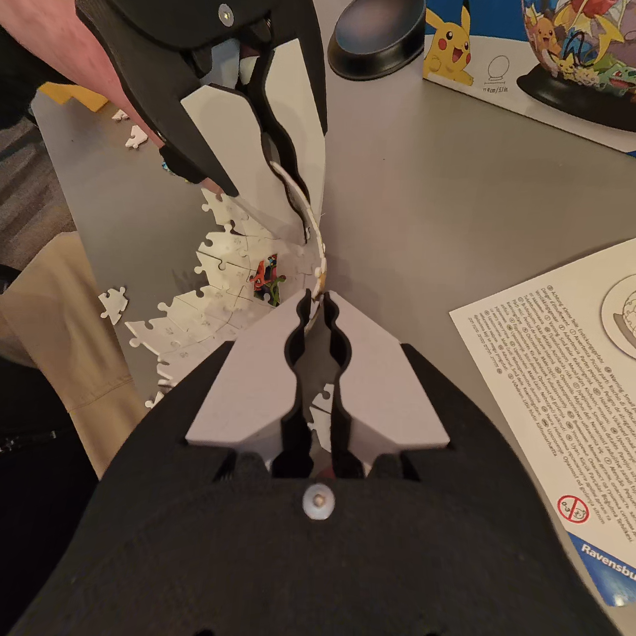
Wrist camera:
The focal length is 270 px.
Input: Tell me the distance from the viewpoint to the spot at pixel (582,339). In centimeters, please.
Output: 14.3 cm
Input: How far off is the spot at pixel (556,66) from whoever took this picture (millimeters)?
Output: 146 mm
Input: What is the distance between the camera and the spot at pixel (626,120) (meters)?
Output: 0.143 m
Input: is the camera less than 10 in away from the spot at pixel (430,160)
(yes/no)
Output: yes
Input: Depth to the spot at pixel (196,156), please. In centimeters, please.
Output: 11.6 cm
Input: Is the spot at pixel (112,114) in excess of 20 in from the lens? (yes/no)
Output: no
